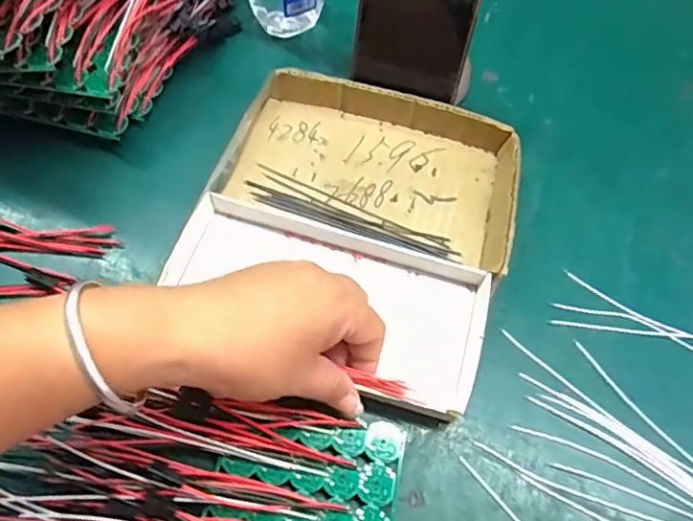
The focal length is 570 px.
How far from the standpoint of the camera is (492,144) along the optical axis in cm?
40.1

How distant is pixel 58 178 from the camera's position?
15.60 inches

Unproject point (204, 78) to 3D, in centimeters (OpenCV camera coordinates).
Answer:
(-10.7, -13.8, 42.7)

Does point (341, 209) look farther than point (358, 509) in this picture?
Yes

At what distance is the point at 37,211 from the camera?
1.266 feet

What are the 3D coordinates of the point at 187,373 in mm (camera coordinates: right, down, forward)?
(-68, 48, 241)

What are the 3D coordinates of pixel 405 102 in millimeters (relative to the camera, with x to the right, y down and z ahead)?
(42, -111, 400)

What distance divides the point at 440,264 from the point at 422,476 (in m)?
0.13

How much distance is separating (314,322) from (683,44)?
1.393 ft

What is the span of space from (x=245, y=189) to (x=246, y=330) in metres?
0.16

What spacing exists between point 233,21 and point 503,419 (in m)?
0.36

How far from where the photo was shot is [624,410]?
0.34 m

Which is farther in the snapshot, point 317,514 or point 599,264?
point 599,264

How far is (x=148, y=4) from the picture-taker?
379 mm

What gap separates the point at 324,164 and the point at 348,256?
0.232ft

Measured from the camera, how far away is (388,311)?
356 mm

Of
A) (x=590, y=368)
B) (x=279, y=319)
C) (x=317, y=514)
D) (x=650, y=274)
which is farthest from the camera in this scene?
(x=650, y=274)

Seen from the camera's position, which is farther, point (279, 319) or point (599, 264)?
point (599, 264)

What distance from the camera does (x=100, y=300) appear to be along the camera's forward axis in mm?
232

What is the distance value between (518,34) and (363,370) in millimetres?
328

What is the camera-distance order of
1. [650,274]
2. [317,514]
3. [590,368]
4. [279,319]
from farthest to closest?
[650,274] → [590,368] → [317,514] → [279,319]

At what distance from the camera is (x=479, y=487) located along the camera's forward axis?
311mm

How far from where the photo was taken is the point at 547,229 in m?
0.39
